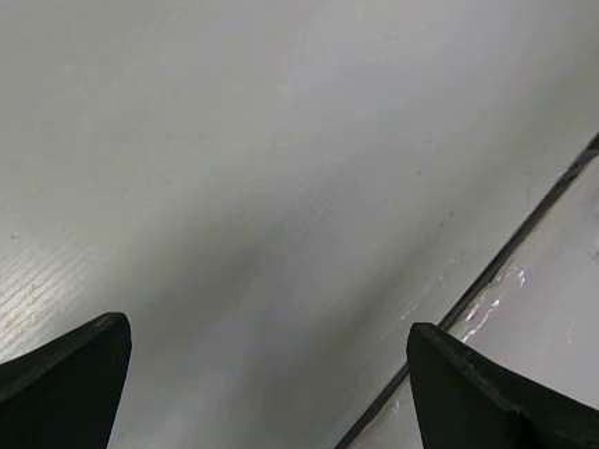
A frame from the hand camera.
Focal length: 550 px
Input: Work out how far the surface at x=403, y=85 is from the camera's viewpoint. Give it in centimetres.
Output: 28 cm.
Input: Kindly provide the distance between the surface at x=156, y=287 and the surface at x=591, y=428. Give it in centimetres.
Output: 19 cm.
Input: What's the camera's distance to the surface at x=524, y=25 (centimetres)?
Output: 31 cm.
Input: For the log: distance between the surface at x=516, y=341 and the surface at x=252, y=52 (centimetres)?
Output: 19 cm.
